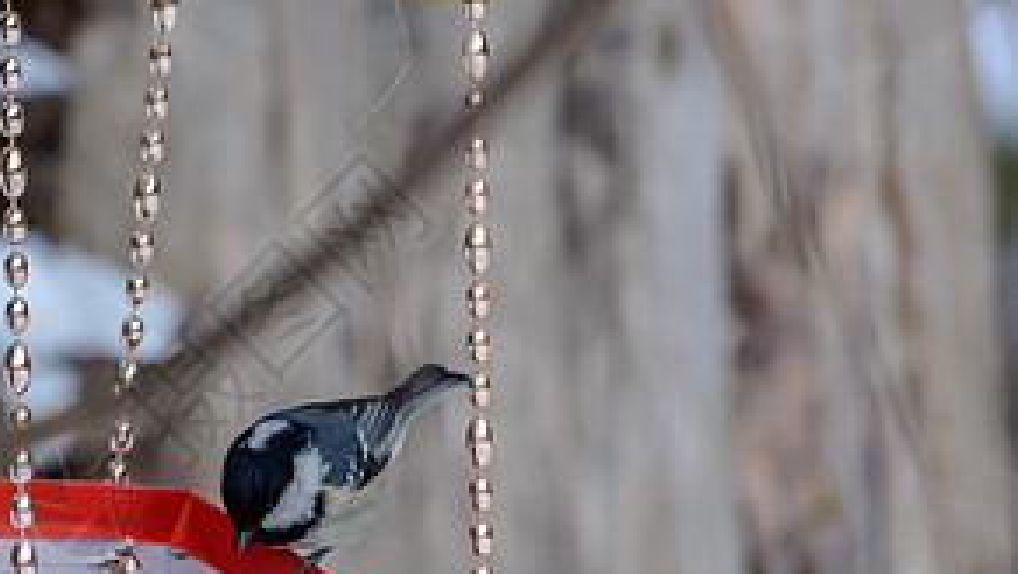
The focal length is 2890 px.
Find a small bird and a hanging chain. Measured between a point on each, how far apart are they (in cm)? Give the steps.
Small bird: pixel (323, 467), depth ≈ 101.5 cm
Hanging chain: pixel (15, 313), depth ≈ 101.4 cm
Difference across the image ≈ 12.1 cm
Depth difference = 101.5 - 101.4 = 0.1 cm
Distance = √(difference across the image² + depth difference²) = √(12.1² + 0.1²) = 12.1 cm
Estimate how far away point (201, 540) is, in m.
1.117
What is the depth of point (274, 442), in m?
1.021
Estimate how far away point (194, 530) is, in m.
1.120
